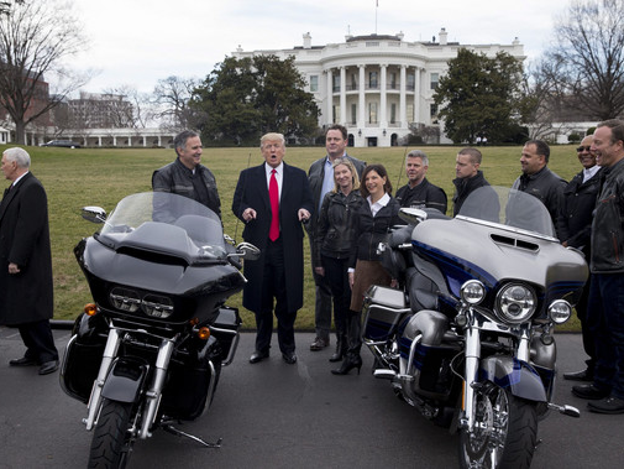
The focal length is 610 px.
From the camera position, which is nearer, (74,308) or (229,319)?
(229,319)

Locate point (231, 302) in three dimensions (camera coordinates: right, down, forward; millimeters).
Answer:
(-1076, 910, 8116)

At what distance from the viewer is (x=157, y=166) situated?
2707 cm

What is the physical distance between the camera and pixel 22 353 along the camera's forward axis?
19.4 ft

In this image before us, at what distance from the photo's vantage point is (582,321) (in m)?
5.43

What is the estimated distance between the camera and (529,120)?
4999 centimetres

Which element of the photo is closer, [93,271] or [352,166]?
[93,271]

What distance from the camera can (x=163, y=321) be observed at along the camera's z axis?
3.21m

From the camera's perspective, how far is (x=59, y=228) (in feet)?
41.3

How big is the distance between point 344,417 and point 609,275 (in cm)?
226

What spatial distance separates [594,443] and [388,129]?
72390mm

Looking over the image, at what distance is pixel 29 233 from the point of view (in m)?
5.20

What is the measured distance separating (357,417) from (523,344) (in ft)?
5.30

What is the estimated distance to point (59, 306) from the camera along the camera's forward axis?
25.6 feet

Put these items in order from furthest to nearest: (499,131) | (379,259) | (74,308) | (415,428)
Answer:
(499,131) → (74,308) → (379,259) → (415,428)

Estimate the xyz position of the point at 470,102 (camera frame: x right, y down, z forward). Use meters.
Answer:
(13.57, -11.35, 52.21)

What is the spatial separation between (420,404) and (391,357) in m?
0.52

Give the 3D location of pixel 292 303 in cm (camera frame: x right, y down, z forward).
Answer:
(-18, 64, 563)

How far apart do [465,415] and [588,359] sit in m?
3.01

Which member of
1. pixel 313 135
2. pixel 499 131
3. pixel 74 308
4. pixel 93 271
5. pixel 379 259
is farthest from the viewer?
pixel 313 135

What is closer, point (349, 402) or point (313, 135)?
point (349, 402)

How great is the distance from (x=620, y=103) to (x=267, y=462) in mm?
53679

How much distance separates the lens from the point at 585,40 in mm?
49559
